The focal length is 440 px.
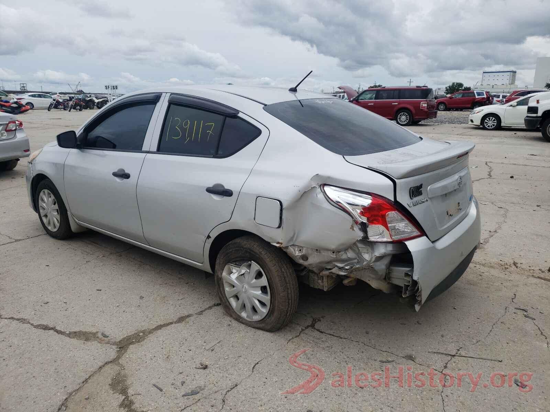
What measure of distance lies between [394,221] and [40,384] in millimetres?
2245

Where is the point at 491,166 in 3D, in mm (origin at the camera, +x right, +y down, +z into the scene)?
(4609, -846, 9352)

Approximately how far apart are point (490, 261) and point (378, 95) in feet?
57.2

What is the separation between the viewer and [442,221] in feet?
9.14

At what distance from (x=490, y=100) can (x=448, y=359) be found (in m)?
36.7

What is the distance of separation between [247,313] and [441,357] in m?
1.30

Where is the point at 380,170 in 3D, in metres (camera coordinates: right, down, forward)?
(0.61, -0.20, 2.54)

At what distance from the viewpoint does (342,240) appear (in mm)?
2529

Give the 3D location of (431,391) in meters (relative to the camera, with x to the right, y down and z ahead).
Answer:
(0.87, 1.04, 2.45)

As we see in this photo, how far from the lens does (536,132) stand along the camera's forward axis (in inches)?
655

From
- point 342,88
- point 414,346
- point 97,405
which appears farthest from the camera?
point 342,88

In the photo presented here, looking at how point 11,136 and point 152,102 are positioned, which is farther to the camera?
point 11,136

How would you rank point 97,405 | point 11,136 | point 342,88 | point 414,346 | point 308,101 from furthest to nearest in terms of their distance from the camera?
point 11,136
point 342,88
point 308,101
point 414,346
point 97,405

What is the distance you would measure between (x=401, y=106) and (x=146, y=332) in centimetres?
1877

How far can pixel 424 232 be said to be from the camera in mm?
2604

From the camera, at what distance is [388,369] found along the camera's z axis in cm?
264

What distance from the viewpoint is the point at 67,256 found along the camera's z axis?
440 cm

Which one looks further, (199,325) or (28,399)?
(199,325)

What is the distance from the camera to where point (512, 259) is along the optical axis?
4266 mm

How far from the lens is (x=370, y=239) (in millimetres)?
2496

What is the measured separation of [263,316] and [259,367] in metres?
0.39

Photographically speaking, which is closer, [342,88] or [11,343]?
[11,343]

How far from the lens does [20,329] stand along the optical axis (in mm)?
3102
